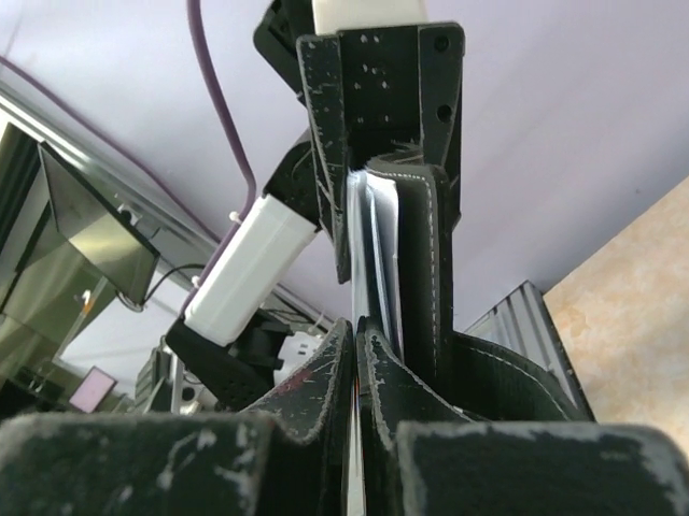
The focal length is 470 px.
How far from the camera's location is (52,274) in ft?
13.937

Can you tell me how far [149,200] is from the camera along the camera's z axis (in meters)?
0.761

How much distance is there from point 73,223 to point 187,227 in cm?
17.5

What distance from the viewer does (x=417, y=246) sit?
12.8 cm

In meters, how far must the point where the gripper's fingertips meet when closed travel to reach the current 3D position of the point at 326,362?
0.048

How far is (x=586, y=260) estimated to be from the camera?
729 mm

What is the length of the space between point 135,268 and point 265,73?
1.144 feet

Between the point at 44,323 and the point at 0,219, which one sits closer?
the point at 0,219

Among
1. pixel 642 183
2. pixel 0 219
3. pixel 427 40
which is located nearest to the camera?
pixel 427 40

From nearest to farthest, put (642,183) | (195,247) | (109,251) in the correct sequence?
(642,183) < (109,251) < (195,247)

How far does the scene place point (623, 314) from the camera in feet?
1.781

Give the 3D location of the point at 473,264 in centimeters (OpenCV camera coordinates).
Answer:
(21.5, 1.2, 76.6)

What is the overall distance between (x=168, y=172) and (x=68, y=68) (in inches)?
7.83

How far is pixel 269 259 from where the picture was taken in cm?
41.2

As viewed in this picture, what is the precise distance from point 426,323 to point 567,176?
0.638 metres

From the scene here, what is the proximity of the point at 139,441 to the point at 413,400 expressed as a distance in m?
0.056

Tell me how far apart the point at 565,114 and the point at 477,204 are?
0.176 m

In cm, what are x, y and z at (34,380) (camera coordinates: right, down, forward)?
(-280.9, 111.1, 434.0)

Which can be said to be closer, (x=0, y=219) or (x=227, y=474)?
(x=227, y=474)

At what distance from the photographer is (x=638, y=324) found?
51.6 cm

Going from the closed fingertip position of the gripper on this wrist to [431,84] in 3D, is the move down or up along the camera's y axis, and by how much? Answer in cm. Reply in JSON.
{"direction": "up", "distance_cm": 10.5}

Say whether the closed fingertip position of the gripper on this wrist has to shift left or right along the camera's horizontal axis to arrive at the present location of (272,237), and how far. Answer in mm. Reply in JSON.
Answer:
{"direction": "left", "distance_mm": 64}

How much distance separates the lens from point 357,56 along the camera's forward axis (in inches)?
9.31

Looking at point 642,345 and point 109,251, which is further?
point 109,251

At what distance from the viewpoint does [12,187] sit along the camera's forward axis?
149.56 inches

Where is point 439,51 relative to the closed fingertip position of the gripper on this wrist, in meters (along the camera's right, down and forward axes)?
(0.042, -0.121, 0.073)

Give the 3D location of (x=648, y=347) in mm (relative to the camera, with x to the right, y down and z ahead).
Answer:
(332, 98, 487)
